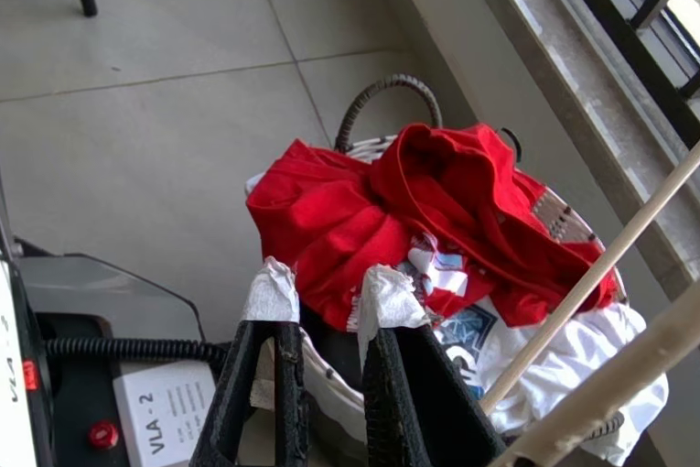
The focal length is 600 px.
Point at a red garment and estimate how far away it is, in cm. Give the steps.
Position in the image: (339, 210)
Opposite edges: (258, 228), (543, 224)
Apparent size = √((543 - 258)² + (228 - 224)²) = 285 px
Actual size ≈ 27.2 cm
Distance = focal length · actual size / apparent size = 600 · 27.2 / 285 = 57.3 cm
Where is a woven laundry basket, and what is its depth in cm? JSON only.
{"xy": [331, 344], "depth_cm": 58.6}
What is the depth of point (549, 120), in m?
0.883
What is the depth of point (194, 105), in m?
1.122
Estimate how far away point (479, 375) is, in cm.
57.1
